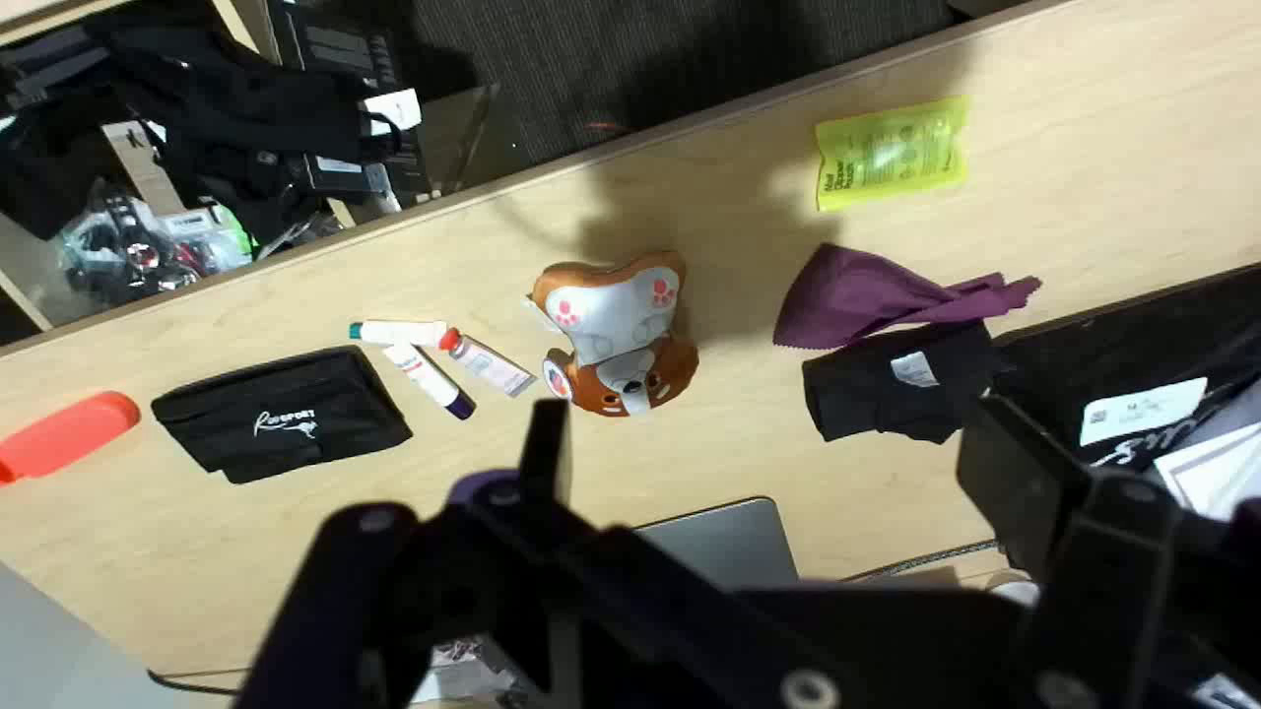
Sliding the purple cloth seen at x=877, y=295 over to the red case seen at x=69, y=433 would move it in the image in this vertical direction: down.
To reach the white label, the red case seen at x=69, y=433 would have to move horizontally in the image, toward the right.
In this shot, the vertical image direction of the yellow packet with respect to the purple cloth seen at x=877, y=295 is up.
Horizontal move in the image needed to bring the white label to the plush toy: left.
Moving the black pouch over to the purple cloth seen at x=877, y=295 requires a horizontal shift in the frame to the right.
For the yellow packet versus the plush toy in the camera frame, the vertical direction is up.
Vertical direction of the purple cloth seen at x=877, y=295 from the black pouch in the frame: up
